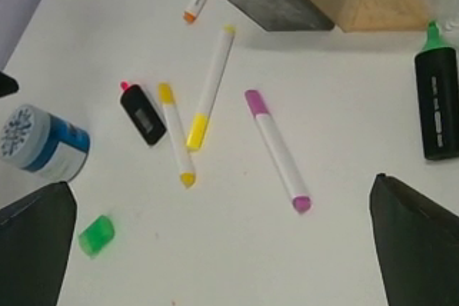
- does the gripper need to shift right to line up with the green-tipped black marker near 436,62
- Yes.
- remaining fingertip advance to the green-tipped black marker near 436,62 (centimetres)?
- 18.1 centimetres more.
